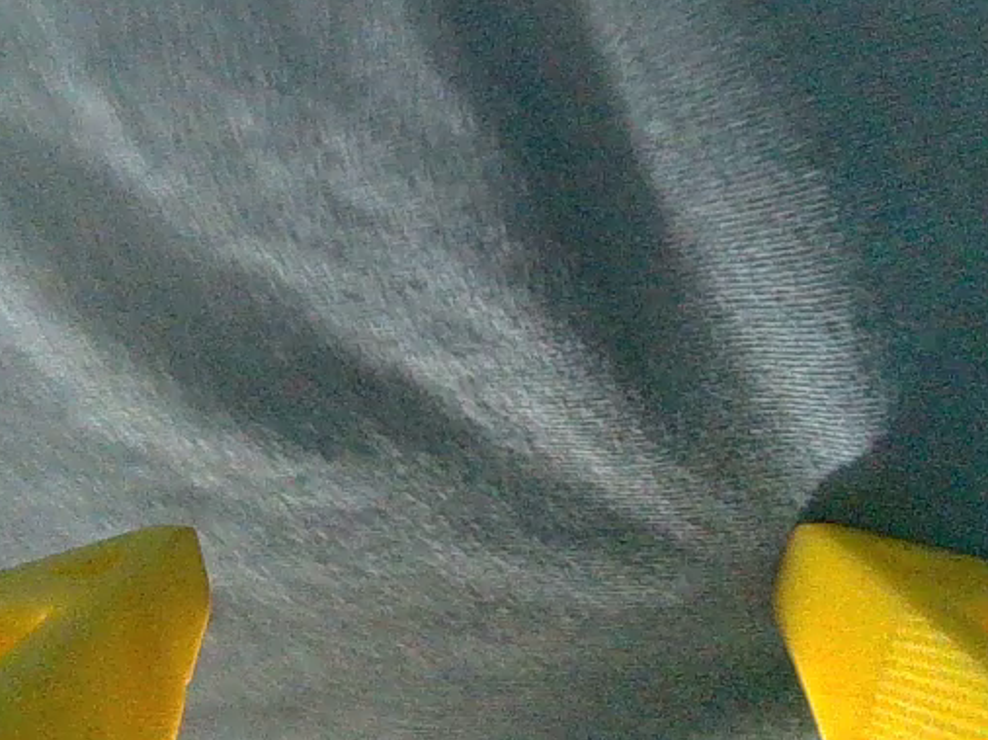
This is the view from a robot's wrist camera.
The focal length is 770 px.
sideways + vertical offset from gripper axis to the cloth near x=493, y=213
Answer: left by 1 millimeter, up by 39 millimeters
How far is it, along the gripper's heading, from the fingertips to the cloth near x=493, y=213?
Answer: 17 millimeters
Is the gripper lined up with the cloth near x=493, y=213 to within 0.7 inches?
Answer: no
